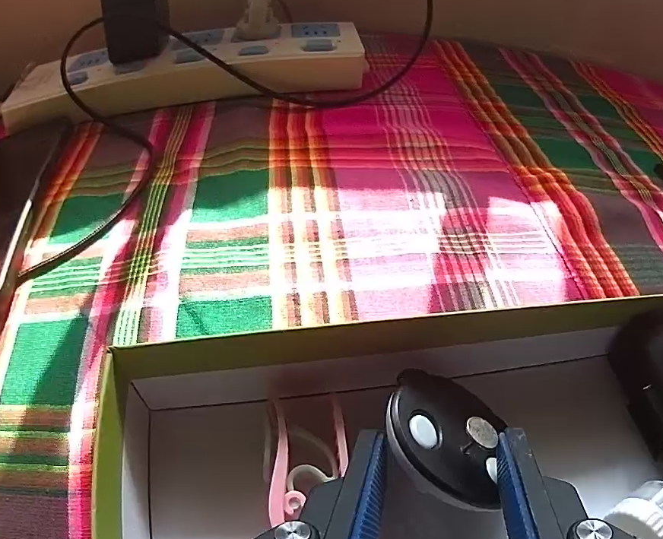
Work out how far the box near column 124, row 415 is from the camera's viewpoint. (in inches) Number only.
4.6

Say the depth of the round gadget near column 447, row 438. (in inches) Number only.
4.3

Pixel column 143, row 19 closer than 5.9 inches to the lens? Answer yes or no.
no

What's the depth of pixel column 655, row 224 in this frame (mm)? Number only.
213

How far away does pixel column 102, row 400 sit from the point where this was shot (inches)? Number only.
4.1

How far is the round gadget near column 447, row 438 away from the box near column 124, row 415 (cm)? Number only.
8.8

